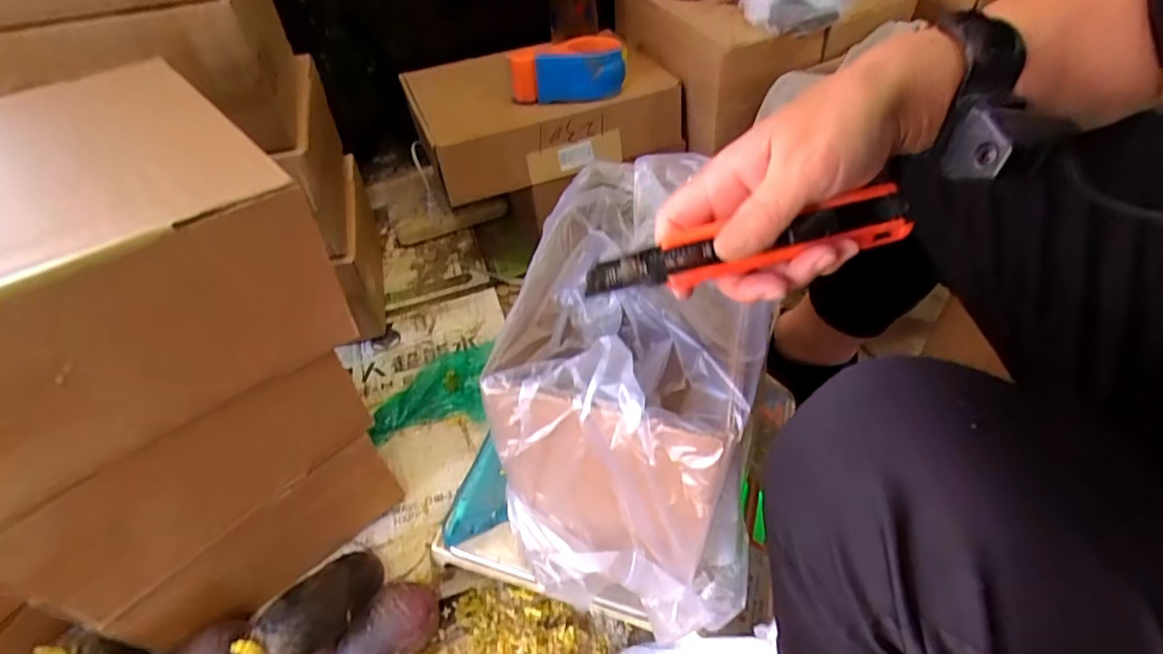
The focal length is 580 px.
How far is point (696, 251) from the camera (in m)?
0.284
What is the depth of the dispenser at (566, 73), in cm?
79.6
